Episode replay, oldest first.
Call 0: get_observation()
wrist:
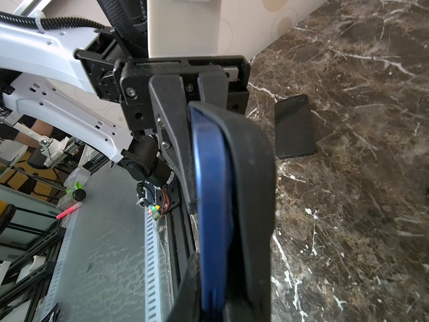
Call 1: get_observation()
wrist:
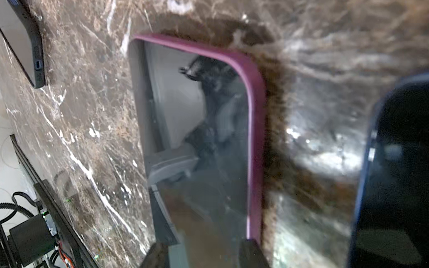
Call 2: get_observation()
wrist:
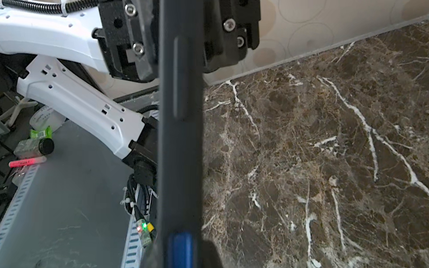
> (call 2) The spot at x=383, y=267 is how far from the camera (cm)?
~41.7cm
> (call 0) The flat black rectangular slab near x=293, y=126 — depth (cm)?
~38.1cm
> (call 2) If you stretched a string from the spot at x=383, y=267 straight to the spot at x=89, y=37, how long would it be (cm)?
~43.1cm
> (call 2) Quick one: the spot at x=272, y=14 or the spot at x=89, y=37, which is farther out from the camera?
the spot at x=272, y=14
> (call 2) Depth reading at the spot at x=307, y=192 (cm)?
~50.1cm
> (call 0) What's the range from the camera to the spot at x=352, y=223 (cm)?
~26.0cm
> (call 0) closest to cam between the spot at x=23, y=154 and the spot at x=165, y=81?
the spot at x=165, y=81
